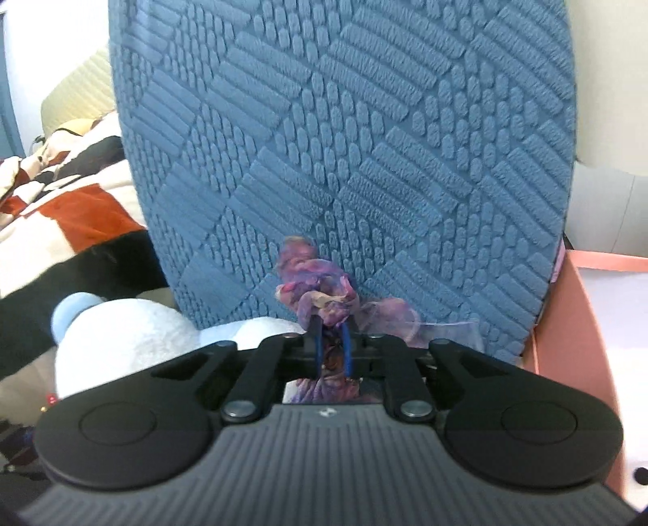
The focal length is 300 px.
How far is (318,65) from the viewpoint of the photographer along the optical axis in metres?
0.144

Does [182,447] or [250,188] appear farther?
[250,188]

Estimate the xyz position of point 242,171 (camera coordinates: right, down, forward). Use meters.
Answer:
(-0.058, -0.055, 0.194)

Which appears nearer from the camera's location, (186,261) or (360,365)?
(360,365)

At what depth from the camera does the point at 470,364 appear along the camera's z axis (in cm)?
7.6

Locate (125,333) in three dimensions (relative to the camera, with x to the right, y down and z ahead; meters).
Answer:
(-0.123, 0.049, 0.147)

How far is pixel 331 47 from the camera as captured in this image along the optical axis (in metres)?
0.136

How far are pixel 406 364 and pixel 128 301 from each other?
18.9cm

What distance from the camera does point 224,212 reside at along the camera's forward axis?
218 mm

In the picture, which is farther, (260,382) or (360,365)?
(360,365)

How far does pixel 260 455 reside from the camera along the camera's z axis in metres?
0.043

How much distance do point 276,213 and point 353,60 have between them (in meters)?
0.111

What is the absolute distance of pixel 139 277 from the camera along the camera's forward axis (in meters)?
0.271

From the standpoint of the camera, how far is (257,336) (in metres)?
0.175

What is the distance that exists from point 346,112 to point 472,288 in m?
0.131

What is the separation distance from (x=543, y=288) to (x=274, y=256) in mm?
189

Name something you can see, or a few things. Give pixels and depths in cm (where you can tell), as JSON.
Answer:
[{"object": "pink box", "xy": [567, 324], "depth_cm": 15.2}, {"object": "purple gauze scrunchie", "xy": [320, 291]}, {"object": "upright blue cushion", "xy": [344, 142], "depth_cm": 16.1}]

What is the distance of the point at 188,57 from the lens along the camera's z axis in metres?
0.160
